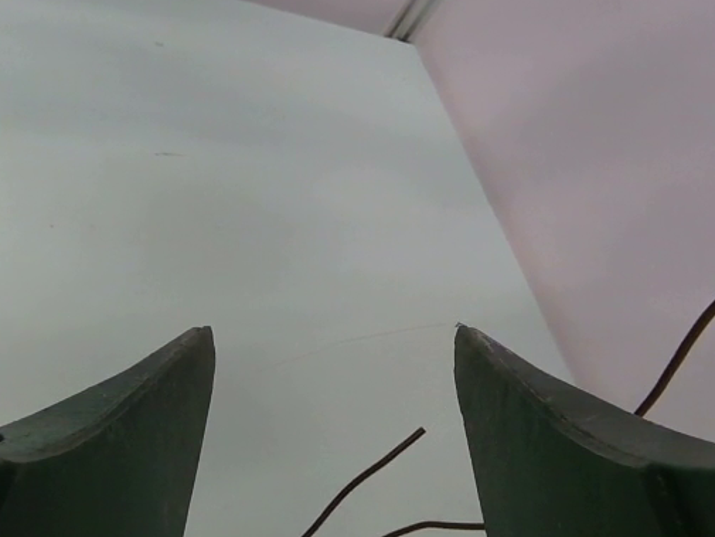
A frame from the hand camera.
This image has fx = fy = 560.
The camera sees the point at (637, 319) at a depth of 0.547 m.
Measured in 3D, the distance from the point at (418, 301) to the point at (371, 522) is 0.212 m.
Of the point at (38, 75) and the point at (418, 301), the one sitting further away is the point at (418, 301).
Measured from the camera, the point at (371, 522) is 0.400 m away.
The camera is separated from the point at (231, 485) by 0.363 m.
